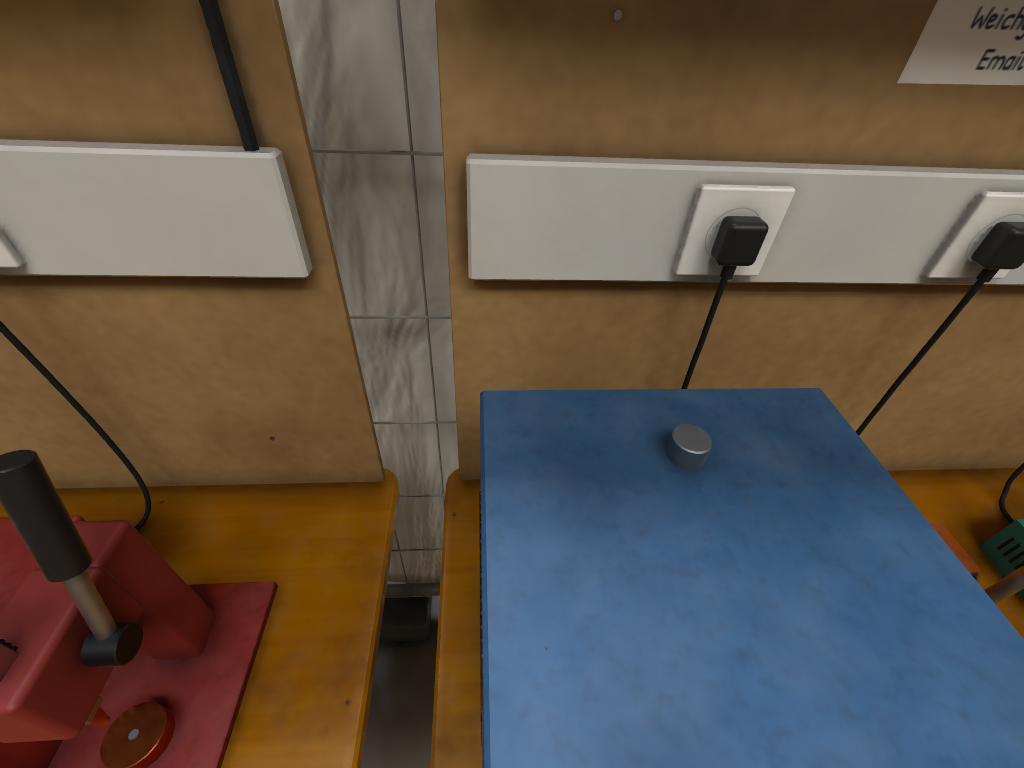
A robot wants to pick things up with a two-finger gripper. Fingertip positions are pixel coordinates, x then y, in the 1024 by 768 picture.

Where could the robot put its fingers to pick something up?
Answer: [[653, 438], [719, 468]]

